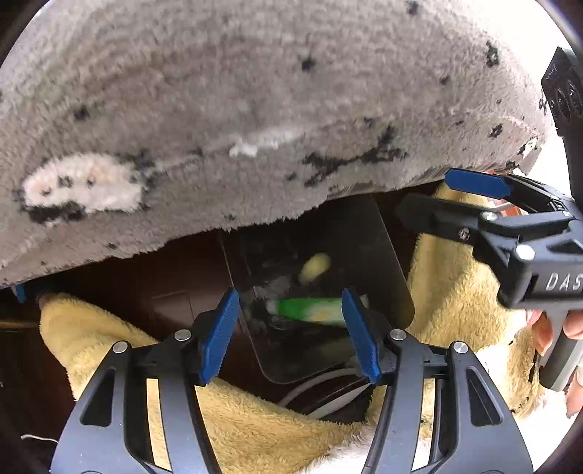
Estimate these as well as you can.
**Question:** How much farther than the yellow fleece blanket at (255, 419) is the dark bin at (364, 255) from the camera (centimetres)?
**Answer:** 10.2

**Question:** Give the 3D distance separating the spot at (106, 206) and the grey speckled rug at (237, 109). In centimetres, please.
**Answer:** 9.8

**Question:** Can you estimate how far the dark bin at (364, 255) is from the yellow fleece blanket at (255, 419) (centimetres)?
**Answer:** 22.4

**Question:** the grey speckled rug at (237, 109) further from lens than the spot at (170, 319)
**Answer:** No

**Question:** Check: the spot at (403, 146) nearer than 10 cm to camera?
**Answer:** No

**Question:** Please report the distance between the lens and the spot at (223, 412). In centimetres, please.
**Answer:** 16.4

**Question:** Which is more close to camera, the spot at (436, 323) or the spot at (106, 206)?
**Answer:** spot at (106, 206)

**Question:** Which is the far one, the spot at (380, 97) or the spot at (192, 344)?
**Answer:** spot at (380, 97)

